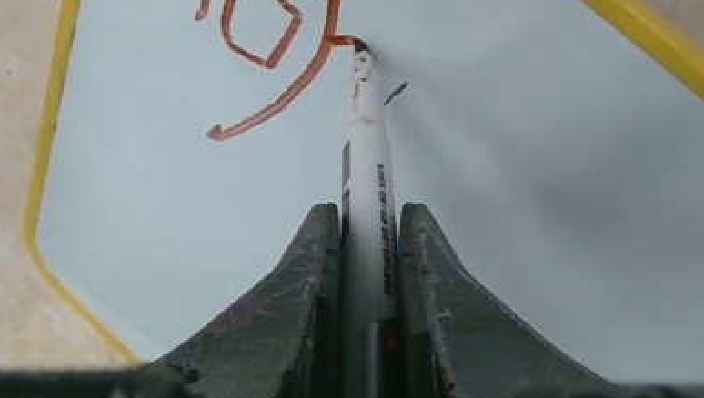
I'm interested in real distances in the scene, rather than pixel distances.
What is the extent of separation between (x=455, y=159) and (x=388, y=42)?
0.032 m

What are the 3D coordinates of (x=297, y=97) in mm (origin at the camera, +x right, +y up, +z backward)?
(-14, 27, -206)

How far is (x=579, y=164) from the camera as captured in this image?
0.165 meters

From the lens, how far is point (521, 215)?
0.600ft

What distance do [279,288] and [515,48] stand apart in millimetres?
83

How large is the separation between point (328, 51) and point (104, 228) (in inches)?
6.19

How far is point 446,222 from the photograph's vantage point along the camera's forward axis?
0.198 metres

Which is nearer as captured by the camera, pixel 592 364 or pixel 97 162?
pixel 592 364

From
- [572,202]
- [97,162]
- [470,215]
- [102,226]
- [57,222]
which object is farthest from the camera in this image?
[57,222]

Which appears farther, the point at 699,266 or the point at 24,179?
the point at 24,179

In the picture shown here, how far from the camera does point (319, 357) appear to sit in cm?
8.1

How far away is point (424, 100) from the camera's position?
18.1 centimetres

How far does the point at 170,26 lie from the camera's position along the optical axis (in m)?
0.221

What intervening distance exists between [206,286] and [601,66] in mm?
181

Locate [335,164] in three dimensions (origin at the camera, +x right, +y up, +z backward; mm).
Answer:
(-4, 10, -210)

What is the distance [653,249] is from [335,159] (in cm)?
8.4

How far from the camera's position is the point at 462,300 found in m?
0.096

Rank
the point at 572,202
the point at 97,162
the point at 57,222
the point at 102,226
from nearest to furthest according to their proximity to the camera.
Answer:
the point at 572,202 → the point at 97,162 → the point at 102,226 → the point at 57,222

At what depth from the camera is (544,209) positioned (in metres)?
0.178

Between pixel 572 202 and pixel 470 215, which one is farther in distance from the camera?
pixel 470 215

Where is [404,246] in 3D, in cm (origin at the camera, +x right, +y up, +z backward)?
(0.8, -0.7, -12.2)

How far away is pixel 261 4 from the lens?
19.5cm

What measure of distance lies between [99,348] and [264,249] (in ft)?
0.555
